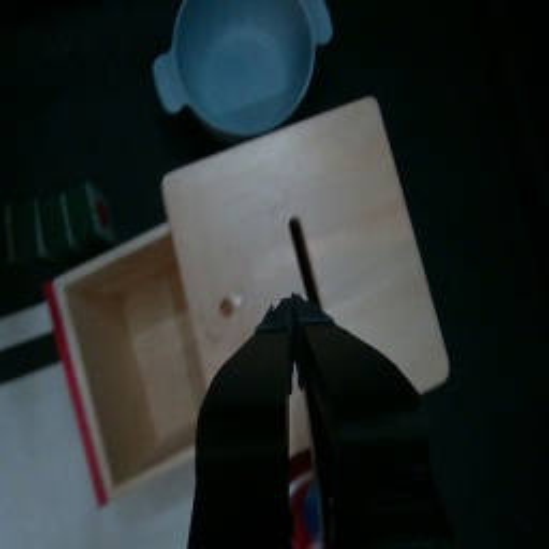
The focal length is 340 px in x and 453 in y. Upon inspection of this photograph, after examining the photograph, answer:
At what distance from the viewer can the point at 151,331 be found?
321mm

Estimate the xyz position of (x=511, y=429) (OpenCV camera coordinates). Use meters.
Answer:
(0.251, 0.126, 0.356)

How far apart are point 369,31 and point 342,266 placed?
28.6cm

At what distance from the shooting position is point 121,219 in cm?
34.2

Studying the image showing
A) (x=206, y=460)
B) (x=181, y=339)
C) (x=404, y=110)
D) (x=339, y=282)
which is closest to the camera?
(x=206, y=460)

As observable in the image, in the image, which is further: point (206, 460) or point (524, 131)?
point (524, 131)

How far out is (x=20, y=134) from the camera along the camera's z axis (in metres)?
0.347

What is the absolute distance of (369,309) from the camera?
8.57 inches

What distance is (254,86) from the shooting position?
1.201 feet

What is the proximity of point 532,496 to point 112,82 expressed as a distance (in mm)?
552

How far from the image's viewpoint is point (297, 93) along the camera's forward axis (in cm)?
35.4

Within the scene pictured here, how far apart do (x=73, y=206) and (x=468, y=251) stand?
0.406m

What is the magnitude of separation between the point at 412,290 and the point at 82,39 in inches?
15.30

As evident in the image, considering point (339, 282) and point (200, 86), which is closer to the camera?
point (339, 282)

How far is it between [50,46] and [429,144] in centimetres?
42.9

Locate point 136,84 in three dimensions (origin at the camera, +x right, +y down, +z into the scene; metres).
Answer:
(-0.151, -0.152, 0.361)

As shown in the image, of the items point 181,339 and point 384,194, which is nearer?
point 384,194

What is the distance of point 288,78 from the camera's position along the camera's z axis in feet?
1.193

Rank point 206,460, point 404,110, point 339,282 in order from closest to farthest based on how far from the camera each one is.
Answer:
1. point 206,460
2. point 339,282
3. point 404,110

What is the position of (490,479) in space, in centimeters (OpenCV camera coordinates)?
(22.3, 16.1, 34.7)

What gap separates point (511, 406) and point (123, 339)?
402mm

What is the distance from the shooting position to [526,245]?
0.383 m

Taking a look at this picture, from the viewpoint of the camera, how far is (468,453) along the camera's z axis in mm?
349
